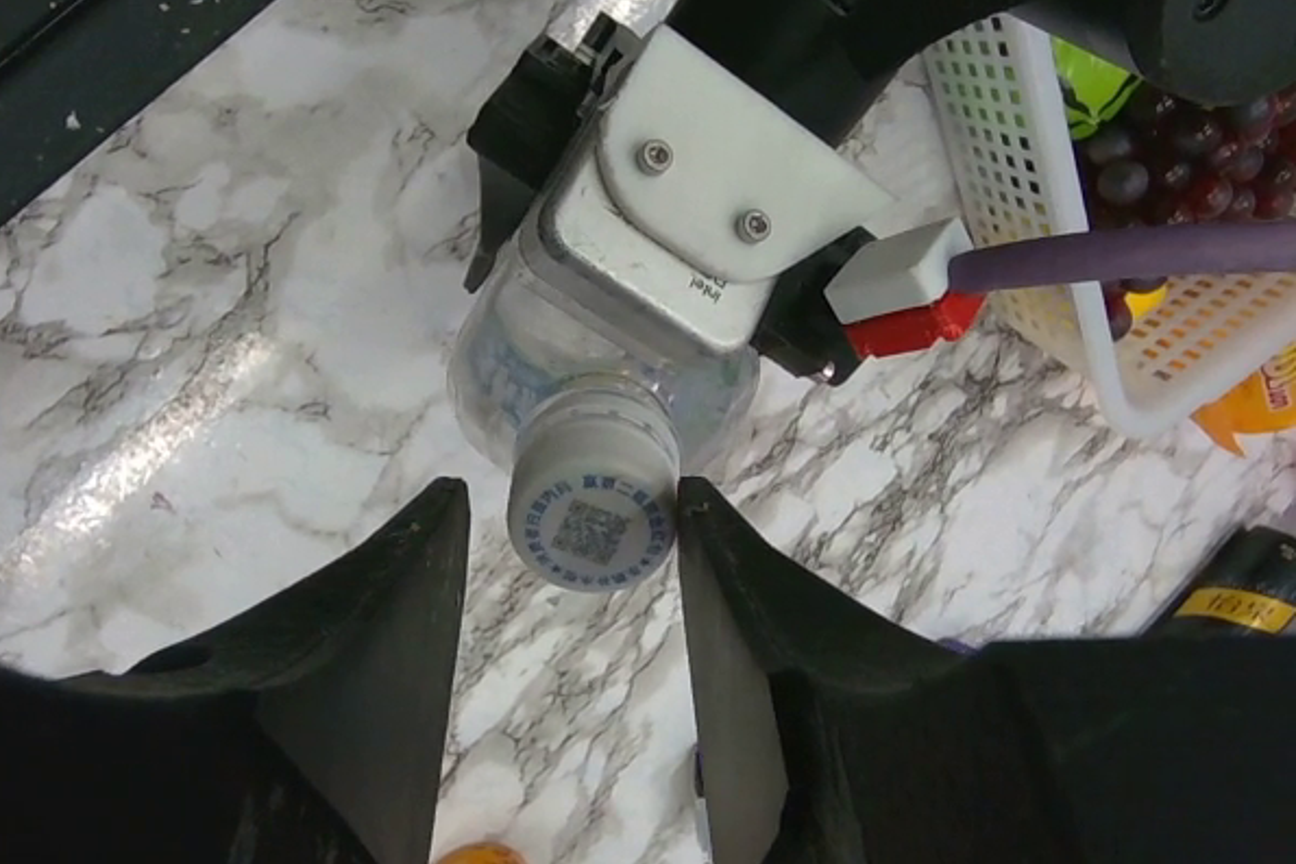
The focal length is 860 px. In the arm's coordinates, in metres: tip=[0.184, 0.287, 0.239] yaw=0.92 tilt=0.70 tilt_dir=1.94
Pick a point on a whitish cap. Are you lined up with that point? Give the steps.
Whitish cap: pixel (591, 512)
Spot straight below the gripper: (569, 498)
Offset right in the picture ≈ 0.001 m
Offset up in the picture ≈ 0.000 m
Picture right, in the arm's axes = (cos(yaw), sin(yaw)) = (cos(0.92), sin(0.92)) = (0.606, 0.796)
Picture up, in the arm's axes = (-sin(yaw), cos(yaw)) = (-0.796, 0.606)
Move = offset right × picture right + offset up × picture up = 0.001 × (0.606, 0.796) + 0.000 × (-0.796, 0.606) = (0.001, 0.001) m
Target = tip + move = (0.184, 0.287) + (0.001, 0.001) = (0.185, 0.288) m
Distance to move = √(0.001² + 0.001²) = 0.001 m
Lined up (within 0.02 m)? 0.001 < 0.02, so yes
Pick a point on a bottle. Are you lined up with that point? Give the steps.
Bottle: pixel (495, 377)
Spot straight below the gripper: (569, 498)
Offset right in the picture ≈ -0.002 m
Offset up in the picture ≈ 0.012 m
Picture right, in the arm's axes = (cos(yaw), sin(yaw)) = (cos(0.92), sin(0.92)) = (0.606, 0.796)
Picture up, in the arm's axes = (-sin(yaw), cos(yaw)) = (-0.796, 0.606)
Move = offset right × picture right + offset up × picture up = -0.002 × (0.606, 0.796) + 0.012 × (-0.796, 0.606) = (-0.011, 0.006) m
Target = tip + move = (0.184, 0.287) + (-0.011, 0.006) = (0.173, 0.293) m
Distance to move = √((-0.011)² + 0.006²) = 0.013 m
Lined up (within 0.02 m)? 0.013 < 0.02, so yes
